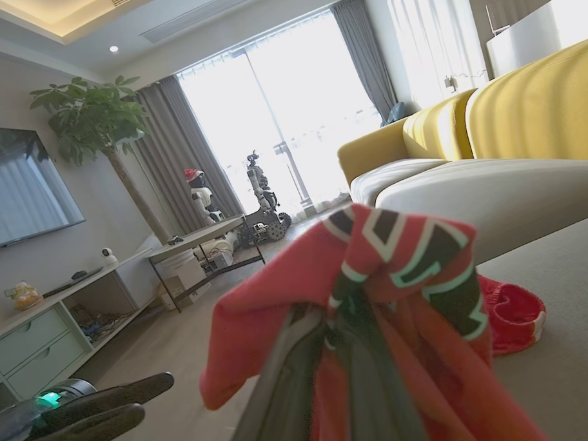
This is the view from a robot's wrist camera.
Query: Where along the depth axis is the point at column 157, row 421, counting from the camera? In metres, please.
Result: 1.23 m
Query: Estimate depth: the point at column 380, row 72. In metres, please.
Result: 3.59 m
Query: Has the point at column 310, row 182 got more than 7.1 m of space between it and the camera? Yes or no?
Result: no
Query: I'd like the distance from the camera to the point at column 249, row 13. In metres, please.
Result: 3.67 m
Query: How far away from the viewer does the point at column 177, row 63 sit? In metres, please.
Result: 3.81 m
Query: Find the difference in distance from the camera, the point at column 358, row 87 versus the point at column 540, row 171. In metres, please.
Result: 2.83 m
